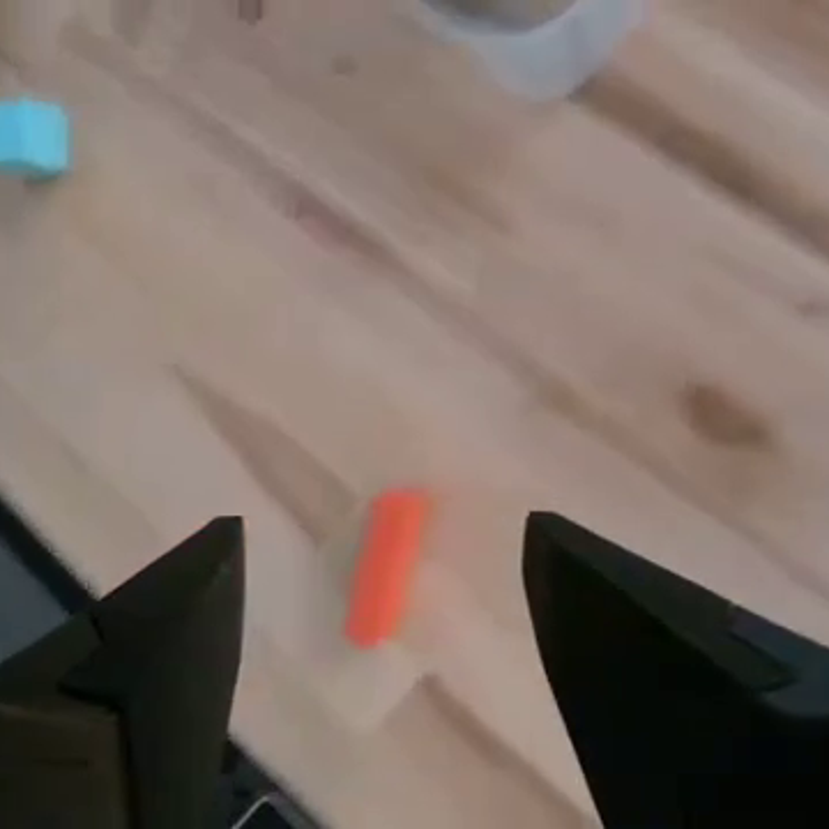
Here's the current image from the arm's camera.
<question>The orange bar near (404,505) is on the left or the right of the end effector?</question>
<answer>It's right for the orange bar near (404,505).</answer>
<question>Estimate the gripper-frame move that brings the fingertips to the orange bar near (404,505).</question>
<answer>It's 2.2 cm right, 8.9 cm down and 18.4 cm forward.</answer>
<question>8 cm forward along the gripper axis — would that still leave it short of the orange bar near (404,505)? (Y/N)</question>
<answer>Y</answer>
